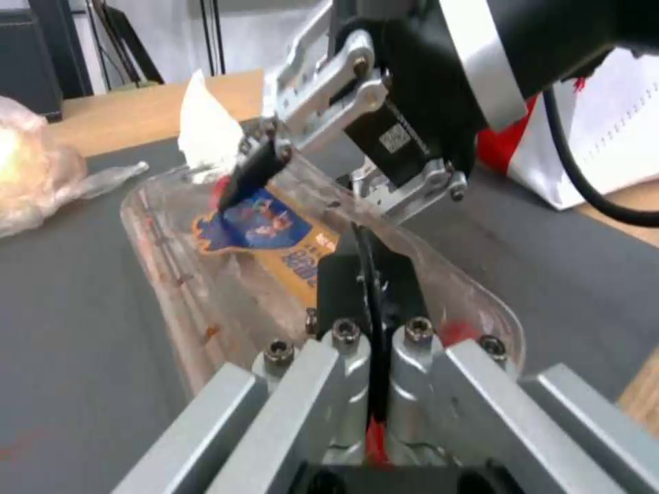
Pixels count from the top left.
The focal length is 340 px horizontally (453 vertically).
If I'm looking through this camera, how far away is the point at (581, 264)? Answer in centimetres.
about 20.1 cm
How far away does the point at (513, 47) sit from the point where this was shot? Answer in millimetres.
about 113 mm
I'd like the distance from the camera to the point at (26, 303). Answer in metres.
about 0.186 m
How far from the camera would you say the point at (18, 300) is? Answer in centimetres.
about 18.8 cm
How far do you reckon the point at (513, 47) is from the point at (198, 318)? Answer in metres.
about 0.165 m
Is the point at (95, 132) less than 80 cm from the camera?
yes
